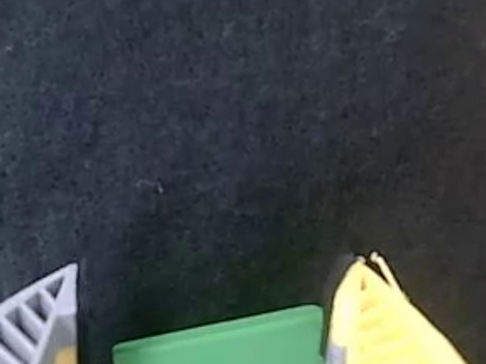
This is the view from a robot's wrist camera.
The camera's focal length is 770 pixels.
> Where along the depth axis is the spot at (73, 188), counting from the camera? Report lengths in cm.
~12.8 cm
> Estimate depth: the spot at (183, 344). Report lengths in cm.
~12.2 cm
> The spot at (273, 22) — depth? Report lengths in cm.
~13.0 cm
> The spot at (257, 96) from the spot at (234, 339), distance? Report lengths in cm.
~4.0 cm
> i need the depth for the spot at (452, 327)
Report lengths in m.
~0.135 m
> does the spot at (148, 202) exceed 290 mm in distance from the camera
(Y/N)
N
